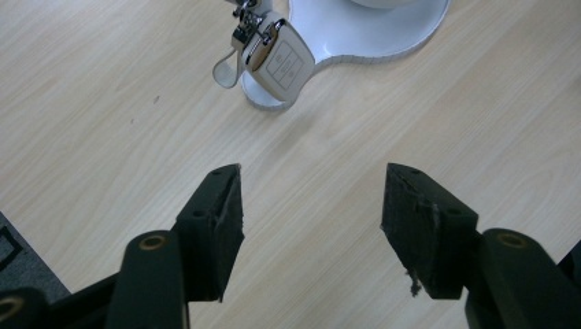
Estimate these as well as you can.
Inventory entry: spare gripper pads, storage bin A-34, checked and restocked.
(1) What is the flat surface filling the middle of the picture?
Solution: A light wood-grain surface.
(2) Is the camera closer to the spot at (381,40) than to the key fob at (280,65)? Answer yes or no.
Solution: No
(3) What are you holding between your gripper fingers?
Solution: Nothing, the gripper is empty.
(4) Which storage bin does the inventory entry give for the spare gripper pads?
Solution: The entry gives storage bin A-34.
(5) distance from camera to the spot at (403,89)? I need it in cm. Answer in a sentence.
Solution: It's roughly 30.2 centimetres from the lens.
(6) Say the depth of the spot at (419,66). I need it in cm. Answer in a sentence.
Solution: It's roughly 30.5 centimetres from the lens.
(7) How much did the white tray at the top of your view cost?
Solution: I can't tell what the white tray cost from this photo.
